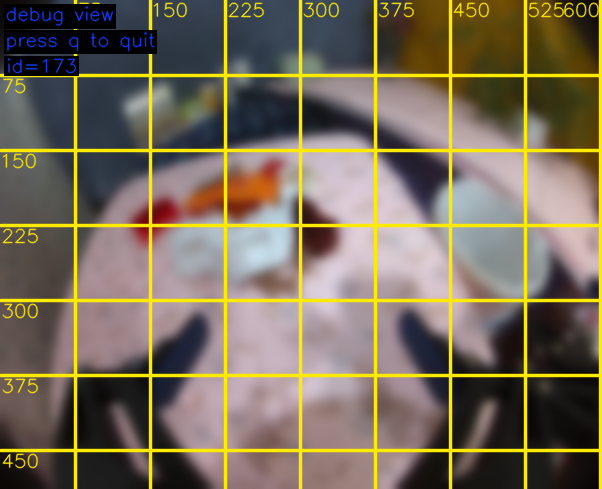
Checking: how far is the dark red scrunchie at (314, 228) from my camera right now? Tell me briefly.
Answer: Estimated at 275 millimeters.
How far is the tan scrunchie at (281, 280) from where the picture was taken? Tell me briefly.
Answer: Estimated at 253 millimeters.
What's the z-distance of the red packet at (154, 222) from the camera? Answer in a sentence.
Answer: I'd estimate 337 millimeters.
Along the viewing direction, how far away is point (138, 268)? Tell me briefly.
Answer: Around 300 millimeters.
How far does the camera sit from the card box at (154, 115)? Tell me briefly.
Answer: Around 689 millimeters.
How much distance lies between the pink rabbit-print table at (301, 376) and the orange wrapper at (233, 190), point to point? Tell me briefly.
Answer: Roughly 234 millimeters.
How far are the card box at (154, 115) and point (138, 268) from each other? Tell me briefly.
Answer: About 762 millimeters.
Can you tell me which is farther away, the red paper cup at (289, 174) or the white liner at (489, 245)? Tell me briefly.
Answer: Looks like the white liner.
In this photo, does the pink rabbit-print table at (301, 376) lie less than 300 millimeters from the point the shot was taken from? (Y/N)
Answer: Y
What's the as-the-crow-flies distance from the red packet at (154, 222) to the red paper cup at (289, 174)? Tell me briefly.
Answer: approx 244 millimeters
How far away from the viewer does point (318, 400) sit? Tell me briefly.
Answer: Roughly 183 millimeters from the viewpoint.
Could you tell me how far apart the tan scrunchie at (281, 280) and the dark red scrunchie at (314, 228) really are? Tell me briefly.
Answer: Just about 74 millimeters.
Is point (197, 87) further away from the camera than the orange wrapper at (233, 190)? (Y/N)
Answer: Y
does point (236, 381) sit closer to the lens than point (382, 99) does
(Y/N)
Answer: Y
